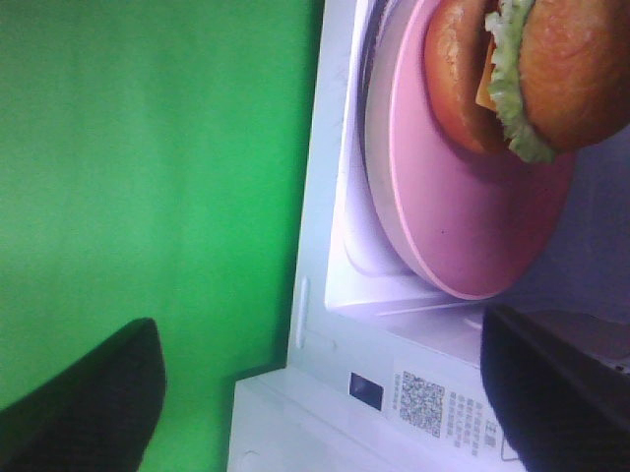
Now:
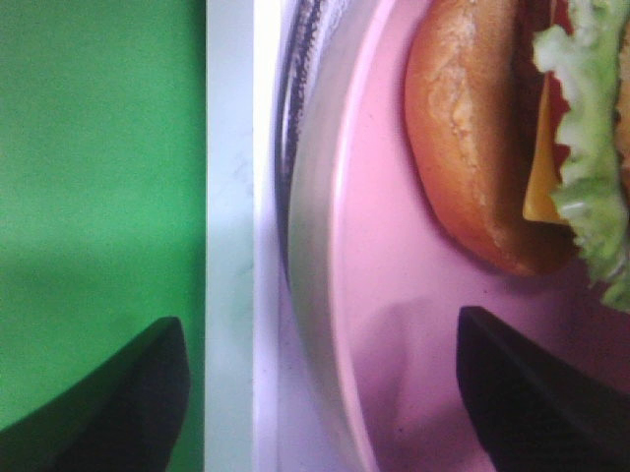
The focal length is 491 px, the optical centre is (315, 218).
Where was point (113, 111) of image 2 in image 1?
[274, 38]
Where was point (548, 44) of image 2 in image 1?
[491, 19]
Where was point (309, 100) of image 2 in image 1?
[382, 36]
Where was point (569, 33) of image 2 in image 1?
[500, 15]
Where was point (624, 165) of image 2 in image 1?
[521, 77]
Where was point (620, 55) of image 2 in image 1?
[523, 27]
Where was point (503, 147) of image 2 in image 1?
[471, 73]
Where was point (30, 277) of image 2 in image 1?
[232, 115]
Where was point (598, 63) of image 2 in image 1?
[513, 30]
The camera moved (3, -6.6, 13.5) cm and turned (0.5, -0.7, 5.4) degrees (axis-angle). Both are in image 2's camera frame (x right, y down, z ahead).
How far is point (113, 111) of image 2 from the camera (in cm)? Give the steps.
Same point in image 1: (274, 38)
Lens distortion: small
With the camera's turn undone = (274, 38) rotated by (-0.5, 0.7, -5.4) degrees = (264, 47)
Shift in x = 264 − 113 = 151 px
Pixels from centre = 264 − 315 = -51 px
Depth = (focal length × move right − pixels from centre × move ahead) ÷ shift = (491 × 3 − (-51) × 13.5) ÷ 151 = (1473 − (-688.5)) ÷ 151 = 2161.5 ÷ 151 = 14.3 cm
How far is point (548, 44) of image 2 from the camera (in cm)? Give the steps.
Same point in image 1: (491, 19)
Lens distortion: small
With the camera's turn undone = (491, 19) rotated by (-0.5, 0.7, -5.4) degrees = (478, 7)
Shift in x = 478 − 548 = -70 px
Pixels from centre = 478 − 315 = 163 px
Depth = (focal length × move right − pixels from centre × move ahead) ÷ shift = (491 × 3 − 163 × 13.5) ÷ (-70) = (1473 − 2200.5) ÷ (-70) = -727.5 ÷ (-70) = 10.4 cm
